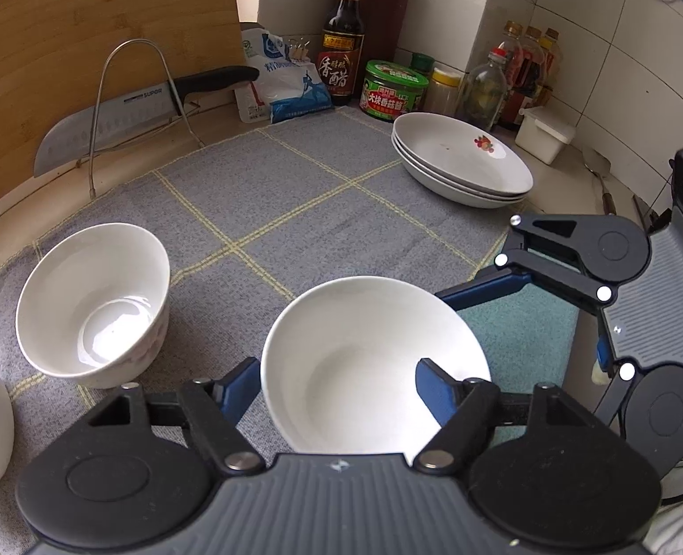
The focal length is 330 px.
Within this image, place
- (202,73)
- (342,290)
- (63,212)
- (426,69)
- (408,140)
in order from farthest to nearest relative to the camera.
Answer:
(426,69), (408,140), (202,73), (63,212), (342,290)

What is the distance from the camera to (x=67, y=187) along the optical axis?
277 mm

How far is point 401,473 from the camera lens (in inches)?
2.26

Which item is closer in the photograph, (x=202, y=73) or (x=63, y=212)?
(x=63, y=212)

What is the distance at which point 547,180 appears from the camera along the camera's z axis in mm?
477

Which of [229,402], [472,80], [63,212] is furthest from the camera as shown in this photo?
[472,80]

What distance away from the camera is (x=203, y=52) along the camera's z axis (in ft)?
1.024

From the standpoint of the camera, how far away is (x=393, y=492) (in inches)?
2.02

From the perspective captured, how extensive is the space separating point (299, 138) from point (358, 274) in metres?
0.230

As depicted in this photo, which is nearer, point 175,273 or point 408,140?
point 175,273

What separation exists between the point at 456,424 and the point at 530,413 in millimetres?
26

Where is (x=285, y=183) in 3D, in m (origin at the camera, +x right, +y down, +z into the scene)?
(-0.057, -0.096, 0.324)

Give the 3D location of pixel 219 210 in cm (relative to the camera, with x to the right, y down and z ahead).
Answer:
(-11.0, -6.1, 28.2)

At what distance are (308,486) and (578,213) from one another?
570mm

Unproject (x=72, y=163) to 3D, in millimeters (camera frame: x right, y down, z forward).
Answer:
(-342, -148, 298)

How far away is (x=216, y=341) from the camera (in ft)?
0.646

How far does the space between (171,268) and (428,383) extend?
7.84 inches

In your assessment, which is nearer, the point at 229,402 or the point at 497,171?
the point at 229,402

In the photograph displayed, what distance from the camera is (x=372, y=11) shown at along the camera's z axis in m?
0.414

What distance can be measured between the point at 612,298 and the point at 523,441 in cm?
10.2

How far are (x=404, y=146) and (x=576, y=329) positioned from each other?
254 mm

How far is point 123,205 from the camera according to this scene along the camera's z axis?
268 millimetres

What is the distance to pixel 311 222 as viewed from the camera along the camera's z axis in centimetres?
29.0
